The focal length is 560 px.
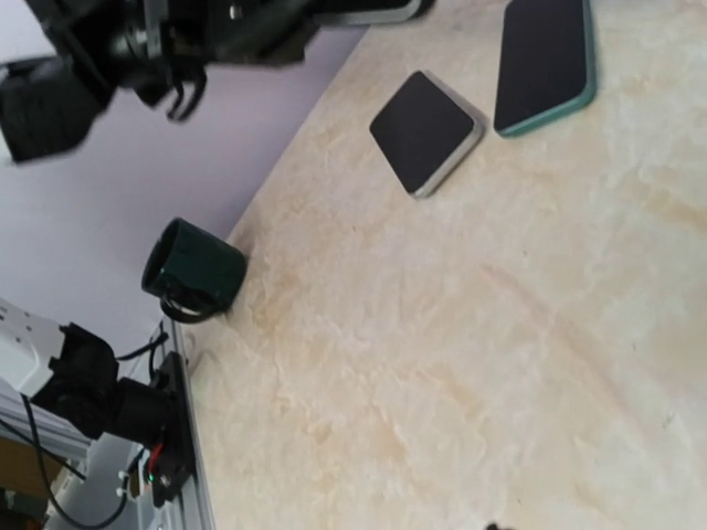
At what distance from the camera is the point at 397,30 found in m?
0.575

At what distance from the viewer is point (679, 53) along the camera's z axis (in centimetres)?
26.9

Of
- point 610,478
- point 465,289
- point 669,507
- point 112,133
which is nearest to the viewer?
point 669,507

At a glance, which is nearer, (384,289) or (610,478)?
(610,478)

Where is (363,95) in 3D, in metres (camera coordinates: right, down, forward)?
(0.016, -0.175, 0.567)

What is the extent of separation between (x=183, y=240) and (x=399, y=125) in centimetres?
25.4

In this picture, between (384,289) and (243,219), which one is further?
(243,219)

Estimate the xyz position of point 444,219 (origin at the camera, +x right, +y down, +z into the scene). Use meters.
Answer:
(0.064, -0.031, 0.372)

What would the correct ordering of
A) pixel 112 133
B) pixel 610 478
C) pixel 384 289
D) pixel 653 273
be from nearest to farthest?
1. pixel 610 478
2. pixel 653 273
3. pixel 384 289
4. pixel 112 133

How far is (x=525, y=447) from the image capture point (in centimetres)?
24.8

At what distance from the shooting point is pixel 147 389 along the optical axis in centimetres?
56.2

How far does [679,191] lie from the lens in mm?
239

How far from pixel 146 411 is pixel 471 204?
0.389 meters

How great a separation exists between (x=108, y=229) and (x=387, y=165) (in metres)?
0.410

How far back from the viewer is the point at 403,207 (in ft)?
1.371

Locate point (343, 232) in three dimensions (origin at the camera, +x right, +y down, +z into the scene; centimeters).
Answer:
(-0.4, -2.8, 47.4)

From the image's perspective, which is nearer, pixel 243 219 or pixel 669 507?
pixel 669 507

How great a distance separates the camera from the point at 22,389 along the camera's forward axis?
1.540 feet

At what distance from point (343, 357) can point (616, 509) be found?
0.225 m

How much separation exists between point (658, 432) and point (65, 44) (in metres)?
0.381

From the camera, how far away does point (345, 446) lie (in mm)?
350

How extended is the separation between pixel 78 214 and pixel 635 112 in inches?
24.90

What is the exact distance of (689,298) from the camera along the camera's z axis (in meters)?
0.215
